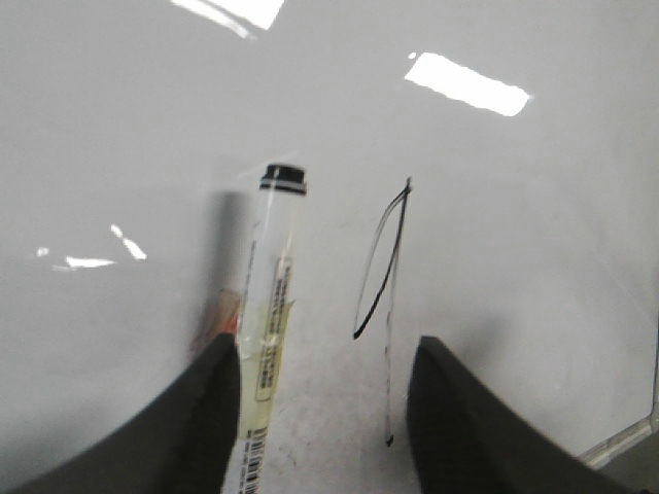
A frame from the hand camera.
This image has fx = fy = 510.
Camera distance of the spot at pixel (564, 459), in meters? Approx. 0.072 meters
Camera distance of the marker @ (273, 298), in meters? Approx. 0.156 meters
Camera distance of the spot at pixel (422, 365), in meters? Approx. 0.111 meters
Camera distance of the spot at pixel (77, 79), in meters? Approx. 0.148 meters
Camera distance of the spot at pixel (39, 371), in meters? Approx. 0.150 meters
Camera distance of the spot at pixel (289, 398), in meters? Approx. 0.084 meters
